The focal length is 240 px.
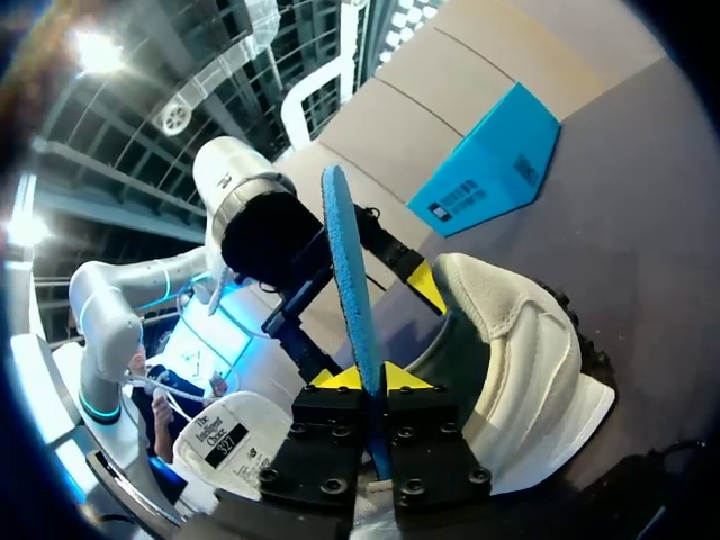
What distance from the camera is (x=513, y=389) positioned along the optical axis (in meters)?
0.073

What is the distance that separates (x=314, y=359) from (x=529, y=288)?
151mm

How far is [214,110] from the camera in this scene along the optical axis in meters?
2.962

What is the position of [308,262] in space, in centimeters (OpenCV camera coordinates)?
(-5.3, -1.1, 18.1)

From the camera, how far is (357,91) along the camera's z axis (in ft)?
5.262

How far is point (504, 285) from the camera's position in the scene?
0.087m

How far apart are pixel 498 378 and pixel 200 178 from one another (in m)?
0.345

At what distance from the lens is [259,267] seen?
0.523 ft

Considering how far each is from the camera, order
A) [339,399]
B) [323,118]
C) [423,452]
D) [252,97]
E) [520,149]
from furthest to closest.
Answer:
[323,118] → [252,97] → [520,149] → [339,399] → [423,452]

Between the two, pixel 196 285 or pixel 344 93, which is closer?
pixel 196 285

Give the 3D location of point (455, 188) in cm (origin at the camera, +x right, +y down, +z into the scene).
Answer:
(15.7, -17.5, 42.8)

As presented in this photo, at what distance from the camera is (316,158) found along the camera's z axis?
5.715 feet

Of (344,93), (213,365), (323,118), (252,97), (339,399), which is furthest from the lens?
(323,118)

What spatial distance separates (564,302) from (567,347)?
0.030m

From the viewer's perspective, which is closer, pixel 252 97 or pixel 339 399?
pixel 339 399

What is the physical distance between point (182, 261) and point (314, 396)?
1.967 feet

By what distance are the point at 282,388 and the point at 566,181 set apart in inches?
82.14

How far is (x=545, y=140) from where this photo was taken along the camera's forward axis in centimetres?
31.7

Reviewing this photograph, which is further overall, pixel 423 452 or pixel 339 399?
pixel 339 399

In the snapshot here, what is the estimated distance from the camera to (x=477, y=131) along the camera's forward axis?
0.286 meters

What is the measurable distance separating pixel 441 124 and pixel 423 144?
25.9 centimetres

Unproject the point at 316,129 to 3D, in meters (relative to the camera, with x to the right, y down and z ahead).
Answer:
(-1.477, -3.667, 4.972)

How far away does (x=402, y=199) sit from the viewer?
1.911m
